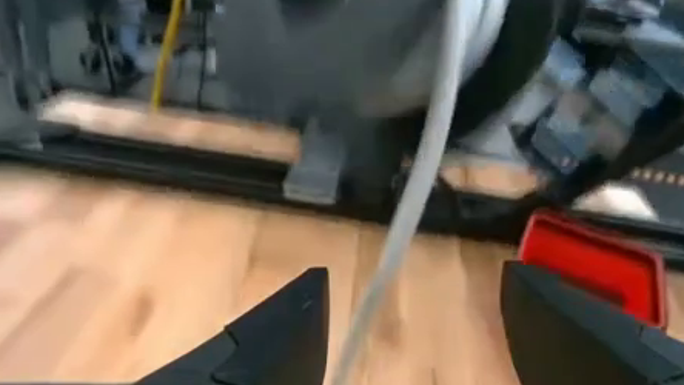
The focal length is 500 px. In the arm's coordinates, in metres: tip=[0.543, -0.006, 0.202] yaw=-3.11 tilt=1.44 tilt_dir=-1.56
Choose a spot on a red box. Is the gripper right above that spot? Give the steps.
Red box: pixel (615, 268)
Where the gripper would land: below the image
Error right in the image ≈ 0.236 m
Error up in the image ≈ 0.278 m
Image right, in the arm's axes = (cos(yaw), sin(yaw)) = (cos(-3.11), sin(-3.11)) = (-1.000, -0.032)
Image up, in the arm's axes = (-sin(yaw), cos(yaw)) = (0.032, -1.000)
Move = error right × image right + error up × image up = 0.236 × (-1.000, -0.032) + 0.278 × (0.032, -1.000) = (-0.227, -0.286) m
New position = tip + move = (0.543, -0.006) + (-0.227, -0.286) = (0.316, -0.292) m
Distance to move = √((-0.227)² + (-0.286)²) = 0.365 m
Lined up (within 0.02 m)? 0.365 ≥ 0.02, so no
